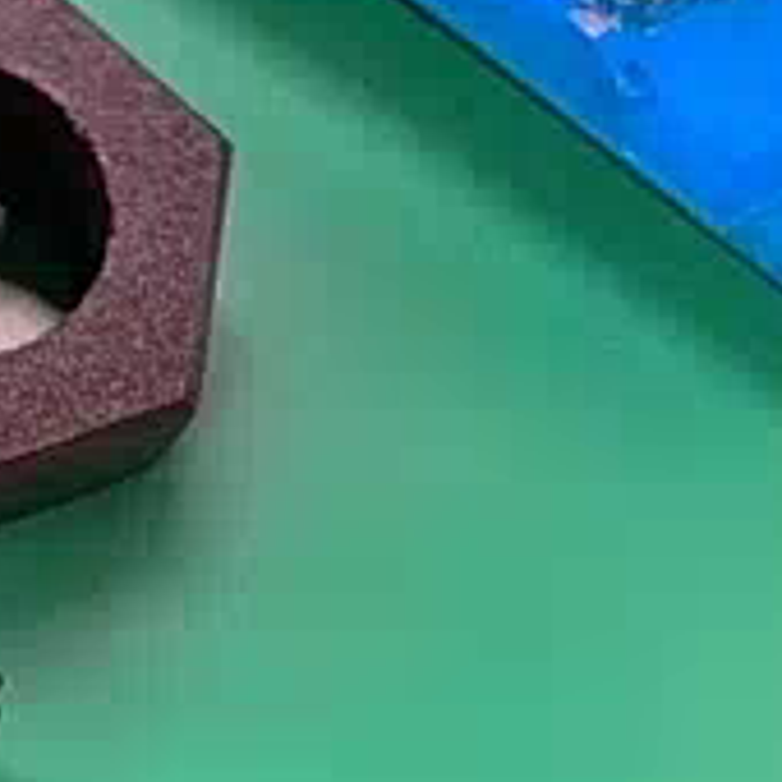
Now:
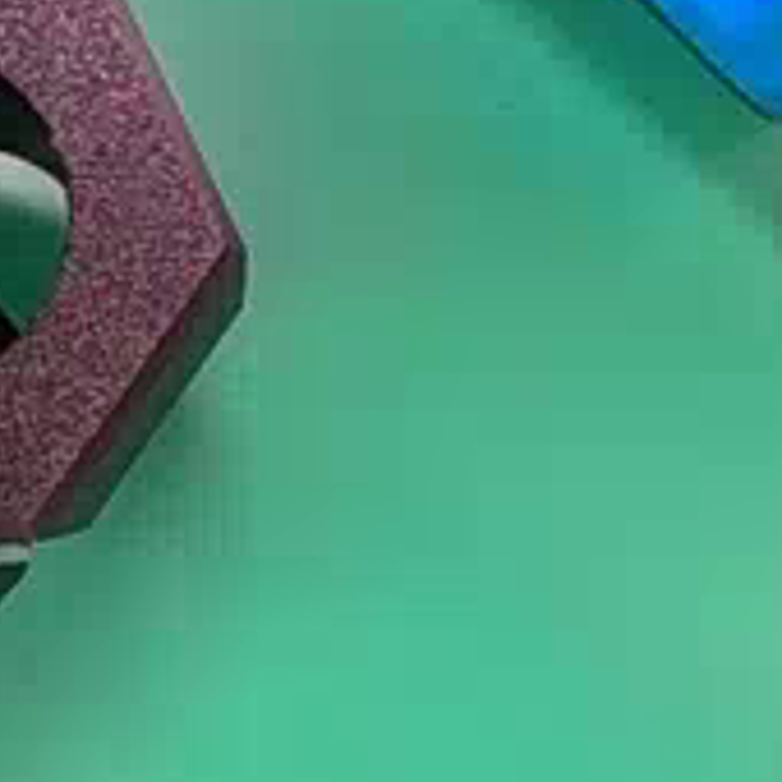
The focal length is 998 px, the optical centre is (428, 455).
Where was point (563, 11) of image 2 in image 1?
[654, 272]
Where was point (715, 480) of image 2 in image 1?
out of view
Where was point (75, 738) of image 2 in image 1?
out of view
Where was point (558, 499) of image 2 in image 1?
out of view
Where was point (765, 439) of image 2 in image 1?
out of view
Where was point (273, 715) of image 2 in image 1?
out of view
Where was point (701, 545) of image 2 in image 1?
out of view
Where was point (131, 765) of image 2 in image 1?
out of view
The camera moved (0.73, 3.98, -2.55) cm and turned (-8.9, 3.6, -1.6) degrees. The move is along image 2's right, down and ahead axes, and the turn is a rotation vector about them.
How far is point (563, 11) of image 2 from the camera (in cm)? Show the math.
Match in image 1: (654, 272)
Lens distortion: small
Without the rotation = (654, 272) rotated by (8.9, -3.6, 1.6) degrees = (604, 115)
Disparity in y = 115 - 11 = 104 px
Pixels from centre = 115 - 455 = -340 px
Depth = (focal length * move down - pixels from centre * move ahead) / disparity = (998 * 3.98 - (-340) * (-2.55)) / 104 = (3972.04 - 867) / 104 = 3105.04 / 104 = 29.9 cm
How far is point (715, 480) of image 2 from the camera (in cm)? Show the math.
Match in image 1: out of view, so can't triangulate
Depth by eye ~ 30.8 cm
